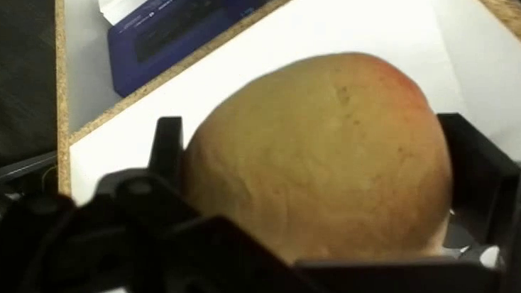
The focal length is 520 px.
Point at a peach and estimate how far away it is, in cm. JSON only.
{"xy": [319, 167], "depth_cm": 12.7}
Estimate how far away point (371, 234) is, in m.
0.124
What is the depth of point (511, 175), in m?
0.124
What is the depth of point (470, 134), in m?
0.142
